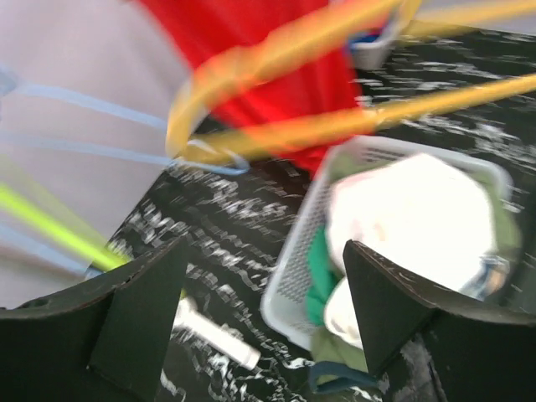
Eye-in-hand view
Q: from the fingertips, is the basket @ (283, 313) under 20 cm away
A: No.
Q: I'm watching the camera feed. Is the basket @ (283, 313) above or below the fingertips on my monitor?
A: Below.
